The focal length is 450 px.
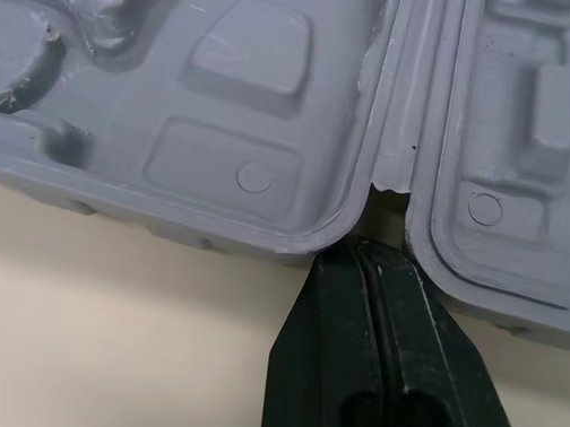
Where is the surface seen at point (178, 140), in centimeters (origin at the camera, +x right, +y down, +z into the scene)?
(-2.3, -1.5, 9.7)

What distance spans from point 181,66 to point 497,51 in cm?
7.8

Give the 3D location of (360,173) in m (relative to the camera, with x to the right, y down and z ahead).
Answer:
(0.014, -0.007, 0.083)

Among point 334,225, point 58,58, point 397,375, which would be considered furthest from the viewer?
point 58,58

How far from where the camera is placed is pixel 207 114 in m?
0.099

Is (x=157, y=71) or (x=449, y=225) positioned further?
(x=157, y=71)

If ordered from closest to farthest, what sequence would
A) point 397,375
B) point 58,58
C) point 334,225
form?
point 397,375 → point 334,225 → point 58,58

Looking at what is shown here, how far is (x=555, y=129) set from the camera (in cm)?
9.2

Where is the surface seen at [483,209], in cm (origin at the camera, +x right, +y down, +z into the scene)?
(4.0, -0.1, 8.7)

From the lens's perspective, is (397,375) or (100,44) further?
(100,44)

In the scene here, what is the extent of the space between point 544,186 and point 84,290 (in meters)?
0.101

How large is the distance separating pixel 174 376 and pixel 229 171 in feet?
0.143

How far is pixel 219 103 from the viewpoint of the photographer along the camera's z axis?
100 millimetres

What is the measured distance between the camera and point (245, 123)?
0.099 meters

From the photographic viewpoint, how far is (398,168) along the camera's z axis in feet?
0.273

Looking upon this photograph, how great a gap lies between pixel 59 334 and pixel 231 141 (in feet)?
0.177

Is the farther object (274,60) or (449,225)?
(274,60)

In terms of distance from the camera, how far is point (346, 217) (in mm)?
78

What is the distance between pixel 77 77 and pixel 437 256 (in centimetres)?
8.6

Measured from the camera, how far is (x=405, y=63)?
0.093m

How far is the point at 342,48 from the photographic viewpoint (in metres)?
0.110

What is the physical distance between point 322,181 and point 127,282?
0.047m

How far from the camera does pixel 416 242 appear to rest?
0.077 meters
